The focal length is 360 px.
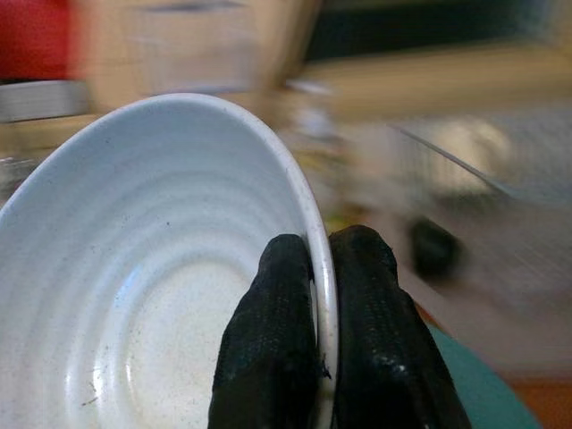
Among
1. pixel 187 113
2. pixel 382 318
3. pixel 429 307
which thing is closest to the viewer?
pixel 382 318

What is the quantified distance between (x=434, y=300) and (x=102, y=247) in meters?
0.256

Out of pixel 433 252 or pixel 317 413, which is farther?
pixel 433 252

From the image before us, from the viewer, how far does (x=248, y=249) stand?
0.429ft

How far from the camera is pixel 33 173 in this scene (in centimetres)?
14.1

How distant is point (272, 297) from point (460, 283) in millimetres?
294

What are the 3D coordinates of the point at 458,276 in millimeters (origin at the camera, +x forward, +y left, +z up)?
(315, -151, -58)

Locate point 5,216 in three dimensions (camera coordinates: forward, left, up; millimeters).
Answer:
(141, 110, -2)

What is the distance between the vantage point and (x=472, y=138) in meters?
0.394

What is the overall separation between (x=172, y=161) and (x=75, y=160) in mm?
39

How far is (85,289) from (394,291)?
13.8 centimetres

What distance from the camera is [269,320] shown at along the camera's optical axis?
61mm

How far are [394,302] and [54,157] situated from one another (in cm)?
13.9

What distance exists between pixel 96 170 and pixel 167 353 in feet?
0.256

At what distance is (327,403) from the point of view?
61mm

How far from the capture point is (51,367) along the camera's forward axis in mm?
143

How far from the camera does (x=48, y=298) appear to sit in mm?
150

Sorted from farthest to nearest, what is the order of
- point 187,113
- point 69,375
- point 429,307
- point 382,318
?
1. point 429,307
2. point 69,375
3. point 187,113
4. point 382,318

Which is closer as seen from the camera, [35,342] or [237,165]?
[237,165]

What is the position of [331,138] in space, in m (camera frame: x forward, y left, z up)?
(0.402, -0.051, 0.080)

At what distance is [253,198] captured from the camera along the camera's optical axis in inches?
4.90

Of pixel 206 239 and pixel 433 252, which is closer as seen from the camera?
pixel 206 239

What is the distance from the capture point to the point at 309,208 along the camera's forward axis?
79 millimetres
